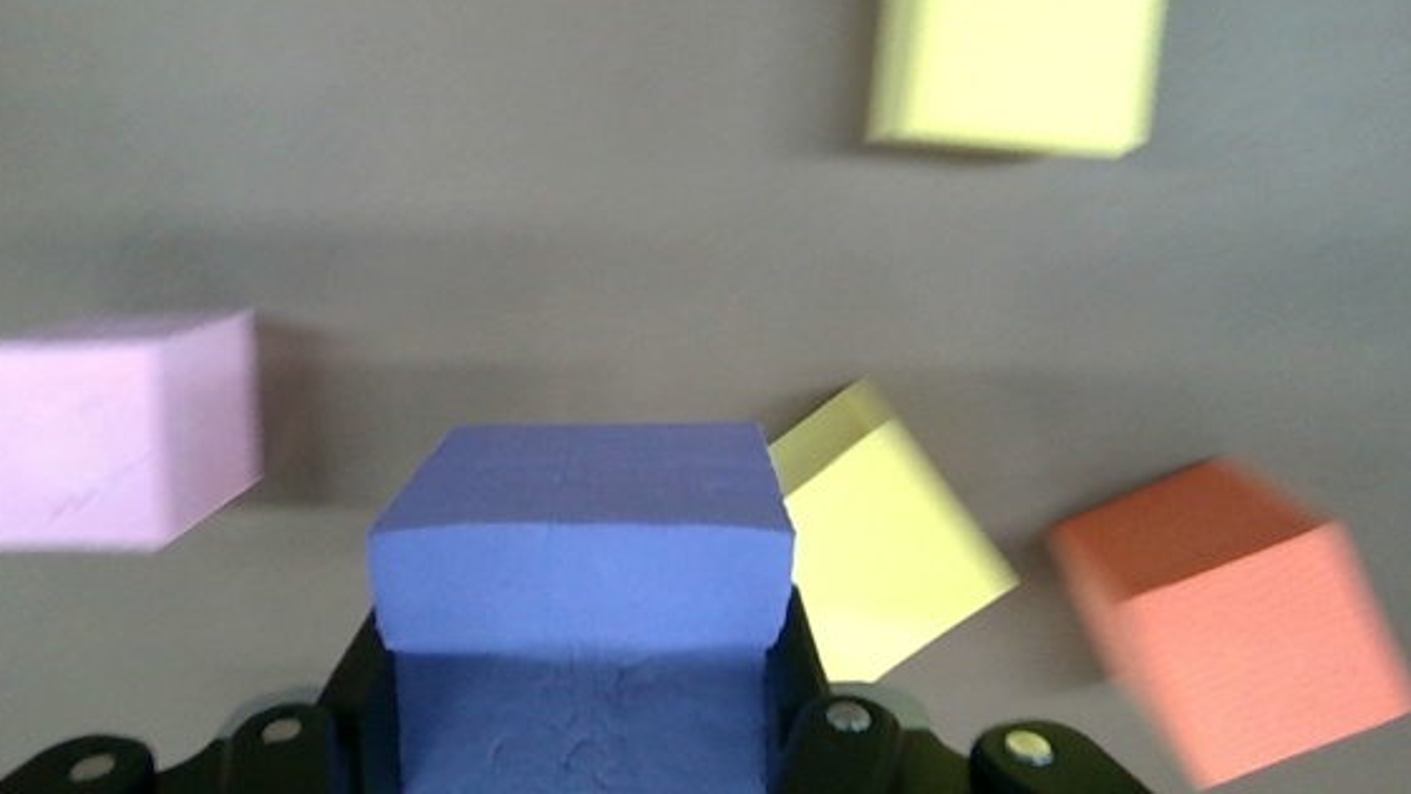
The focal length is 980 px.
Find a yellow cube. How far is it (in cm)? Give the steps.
Location: (895, 560)
Endpoints: (787, 434), (930, 638)
Size in pixels = √((930 - 787)² + (638 - 434)²) = 249 px
Physical size ≈ 7.5 cm
Depth = focal length × physical size / size in pixels = 980 × 7.5 / 249 = 29.5 cm
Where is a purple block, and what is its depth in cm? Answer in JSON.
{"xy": [112, 432], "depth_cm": 28.9}
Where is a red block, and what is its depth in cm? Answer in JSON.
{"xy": [1228, 603], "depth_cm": 26.8}
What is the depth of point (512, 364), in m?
0.339
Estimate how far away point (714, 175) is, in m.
0.328
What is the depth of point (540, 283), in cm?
33.6
